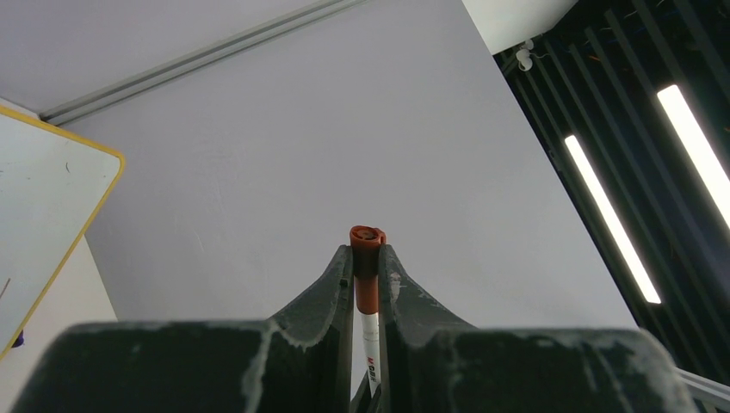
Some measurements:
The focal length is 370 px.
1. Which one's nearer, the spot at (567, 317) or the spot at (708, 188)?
The spot at (567, 317), it seems.
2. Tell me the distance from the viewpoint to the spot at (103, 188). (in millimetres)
The camera is 424 millimeters from the spot at (103, 188).
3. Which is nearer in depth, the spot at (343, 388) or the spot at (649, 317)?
The spot at (343, 388) is closer.
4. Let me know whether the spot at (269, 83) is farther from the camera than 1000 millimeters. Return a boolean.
false
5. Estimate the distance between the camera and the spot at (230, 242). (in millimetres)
Depth: 770 millimeters.
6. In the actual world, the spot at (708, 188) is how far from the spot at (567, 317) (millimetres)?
About 1449 millimeters.
